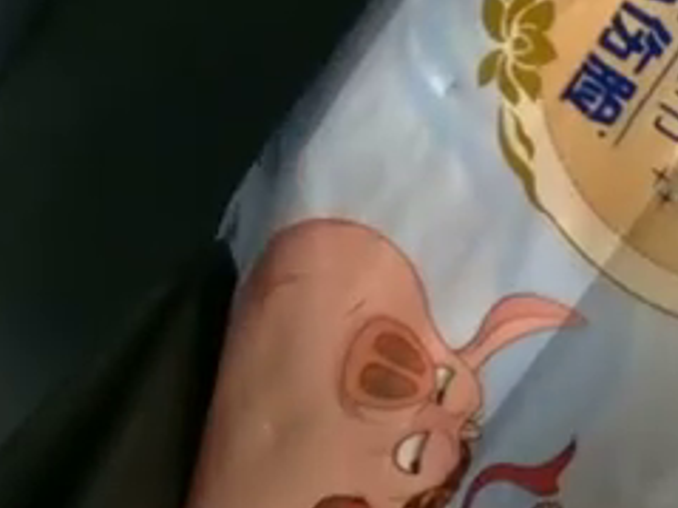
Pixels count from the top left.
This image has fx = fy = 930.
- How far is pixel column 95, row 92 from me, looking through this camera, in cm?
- 24.8 cm
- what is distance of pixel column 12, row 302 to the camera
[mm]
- 254 mm
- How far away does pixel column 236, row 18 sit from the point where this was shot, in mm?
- 236 mm
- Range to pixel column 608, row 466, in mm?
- 92 mm
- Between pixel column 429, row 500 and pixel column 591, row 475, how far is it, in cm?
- 1.8 cm
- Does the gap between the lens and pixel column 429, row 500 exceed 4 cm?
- yes
